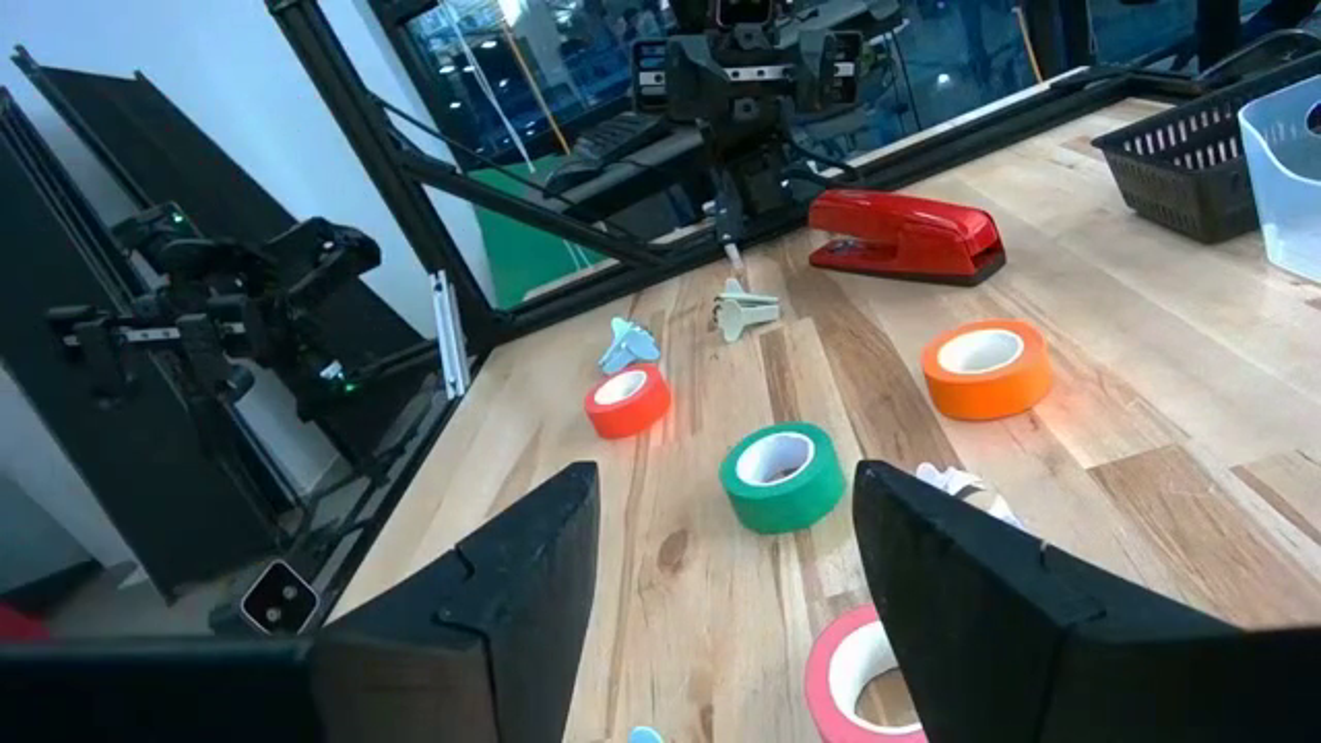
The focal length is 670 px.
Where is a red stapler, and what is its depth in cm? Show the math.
Position in the image: (911, 238)
Edges: (901, 277), (912, 197)
Span in pixels = √((912 − 901)² + (277 − 197)²) = 81 px
True span ≈ 6.0 cm
Distance = focal length × true span / span in pixels = 670 × 6.0 / 81 = 49.6 cm
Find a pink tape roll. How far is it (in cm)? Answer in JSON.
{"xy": [851, 659], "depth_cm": 23.9}
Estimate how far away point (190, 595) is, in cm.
268.2
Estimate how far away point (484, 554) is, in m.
0.072
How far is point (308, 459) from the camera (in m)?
3.073
